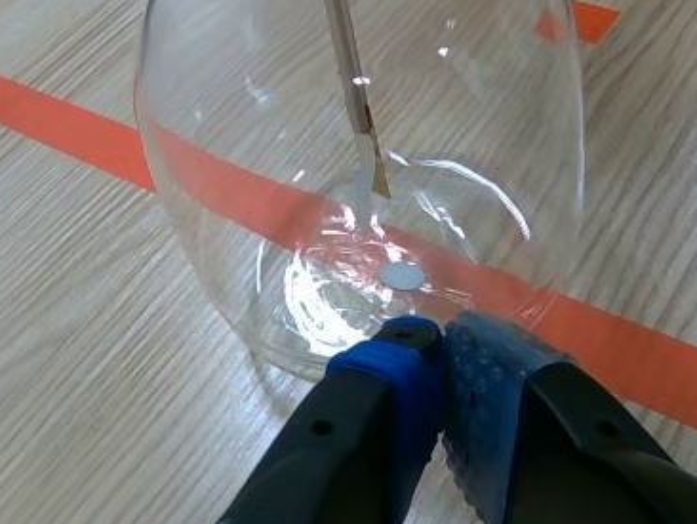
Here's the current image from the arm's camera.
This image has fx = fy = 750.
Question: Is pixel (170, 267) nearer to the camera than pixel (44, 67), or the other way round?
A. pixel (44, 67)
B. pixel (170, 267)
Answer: B

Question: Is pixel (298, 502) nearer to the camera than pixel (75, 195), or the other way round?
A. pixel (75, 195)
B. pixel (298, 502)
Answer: B

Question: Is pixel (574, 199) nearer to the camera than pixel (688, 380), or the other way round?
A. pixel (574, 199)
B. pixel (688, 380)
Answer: B

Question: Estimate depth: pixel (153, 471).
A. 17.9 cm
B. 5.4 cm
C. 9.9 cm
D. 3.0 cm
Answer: A

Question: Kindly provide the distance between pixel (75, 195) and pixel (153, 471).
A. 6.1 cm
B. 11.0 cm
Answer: B

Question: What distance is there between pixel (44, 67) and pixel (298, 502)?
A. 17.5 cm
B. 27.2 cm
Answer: B

